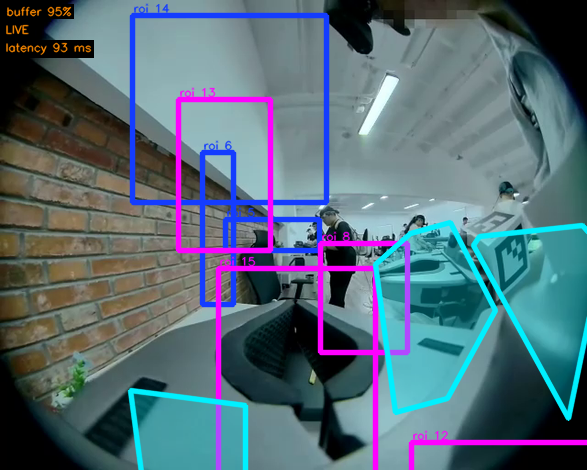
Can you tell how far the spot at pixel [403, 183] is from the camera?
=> 3.13 m.
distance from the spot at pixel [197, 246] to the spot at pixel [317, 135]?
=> 3.17 m.
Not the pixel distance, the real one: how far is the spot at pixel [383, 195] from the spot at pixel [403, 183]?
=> 0.77 m.
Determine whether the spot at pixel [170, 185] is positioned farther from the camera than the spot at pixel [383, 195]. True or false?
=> False.
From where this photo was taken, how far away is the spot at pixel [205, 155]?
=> 0.50 m.
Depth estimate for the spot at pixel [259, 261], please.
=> 1.32 m.
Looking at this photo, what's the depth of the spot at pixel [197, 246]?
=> 0.63 m.
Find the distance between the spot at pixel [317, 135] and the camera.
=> 2.65 m.
